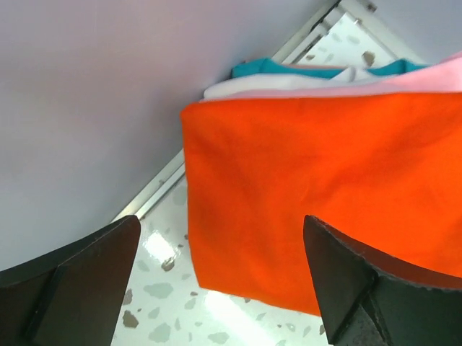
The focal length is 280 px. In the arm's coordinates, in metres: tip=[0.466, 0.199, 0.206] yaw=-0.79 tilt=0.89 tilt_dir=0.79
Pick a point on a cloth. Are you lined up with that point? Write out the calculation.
Cloth: at (368, 163)
Spot straight below the gripper: (225, 210)
Offset right in the image ≈ 0.109 m
Offset up in the image ≈ 0.036 m
Image right, in the arm's axes = (cos(yaw), sin(yaw)) = (cos(-0.79), sin(-0.79)) = (0.704, -0.710)
Image up, in the arm's axes = (-sin(yaw), cos(yaw)) = (0.710, 0.704)
Move = offset right × image right + offset up × image up = 0.109 × (0.704, -0.710) + 0.036 × (0.710, 0.704) = (0.102, -0.052) m
Target = tip + move = (0.466, 0.199) + (0.102, -0.052) = (0.568, 0.147) m
Distance to move = √(0.102² + (-0.052)²) = 0.114 m
Lined up (within 0.02 m)? 0.114 ≥ 0.02, so no
